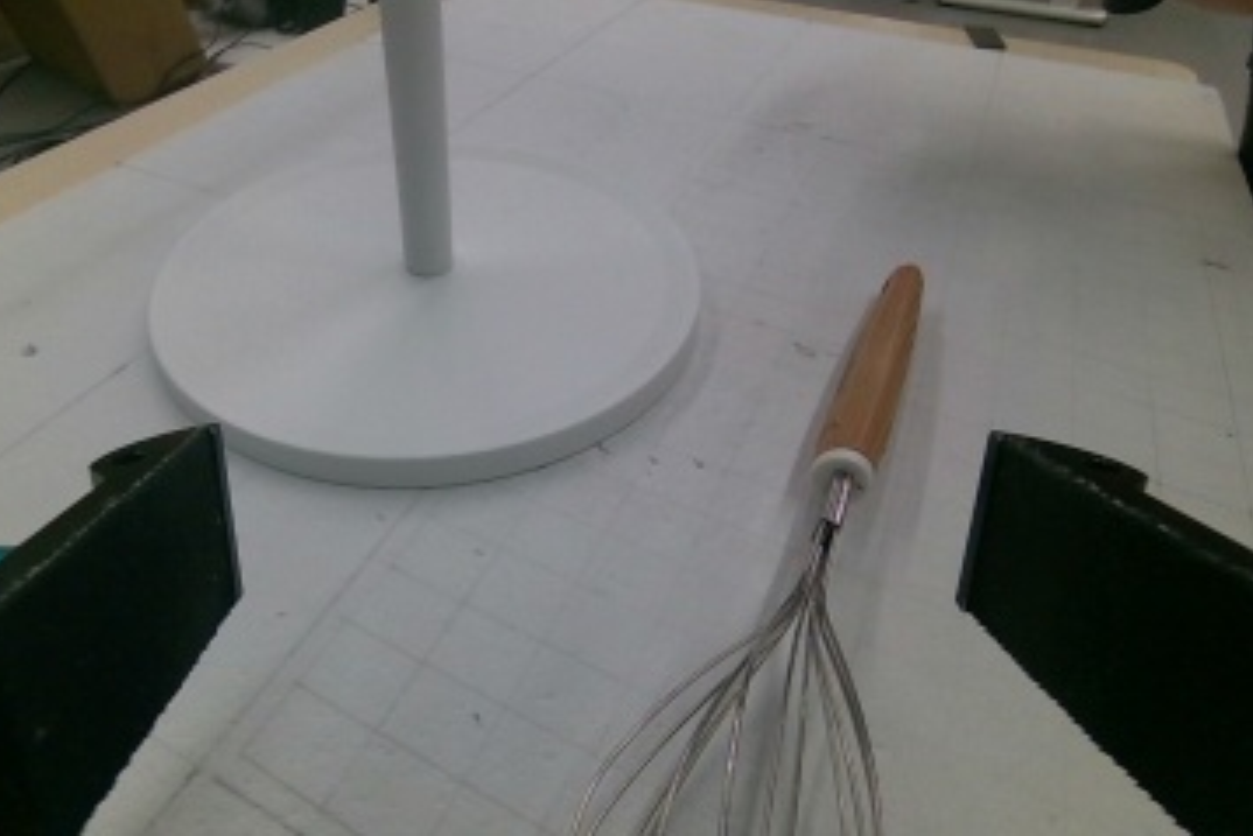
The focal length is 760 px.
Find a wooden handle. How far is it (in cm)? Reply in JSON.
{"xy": [862, 407], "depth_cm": 22.3}
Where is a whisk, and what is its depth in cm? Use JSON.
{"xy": [677, 739], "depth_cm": 17.6}
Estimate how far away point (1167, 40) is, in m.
2.243
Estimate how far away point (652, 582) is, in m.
0.206
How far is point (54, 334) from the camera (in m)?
0.281
